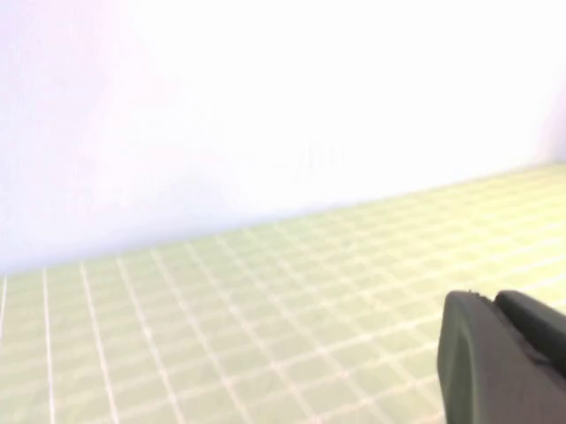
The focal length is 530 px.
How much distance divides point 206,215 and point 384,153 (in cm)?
31.9

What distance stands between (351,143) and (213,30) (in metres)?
0.28

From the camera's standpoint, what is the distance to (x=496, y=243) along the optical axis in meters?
0.73

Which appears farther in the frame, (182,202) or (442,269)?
(182,202)

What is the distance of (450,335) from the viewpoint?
107 millimetres

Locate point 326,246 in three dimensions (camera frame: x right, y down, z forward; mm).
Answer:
(67, 38, 761)

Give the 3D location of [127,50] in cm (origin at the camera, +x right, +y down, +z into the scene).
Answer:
(-19.5, -21.8, 69.3)

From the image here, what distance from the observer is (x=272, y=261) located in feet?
2.37

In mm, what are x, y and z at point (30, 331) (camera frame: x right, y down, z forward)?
(-273, 124, 592)

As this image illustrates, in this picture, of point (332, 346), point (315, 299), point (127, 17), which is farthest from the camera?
point (127, 17)

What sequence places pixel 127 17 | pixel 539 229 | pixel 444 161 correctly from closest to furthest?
pixel 127 17
pixel 539 229
pixel 444 161

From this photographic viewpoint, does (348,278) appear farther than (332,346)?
Yes

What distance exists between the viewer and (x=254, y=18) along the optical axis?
2.432 ft

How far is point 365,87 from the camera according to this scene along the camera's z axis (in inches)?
33.30

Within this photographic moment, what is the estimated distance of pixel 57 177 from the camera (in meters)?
0.71

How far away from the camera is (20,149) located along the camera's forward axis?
0.68 metres

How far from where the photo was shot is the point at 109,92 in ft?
2.30

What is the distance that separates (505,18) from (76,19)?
2.227 feet

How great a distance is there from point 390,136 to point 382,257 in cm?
26.7

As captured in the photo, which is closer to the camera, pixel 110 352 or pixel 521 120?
pixel 110 352

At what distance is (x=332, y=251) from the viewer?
0.74 meters

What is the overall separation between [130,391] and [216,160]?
1.293ft

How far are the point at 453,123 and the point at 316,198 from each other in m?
0.28
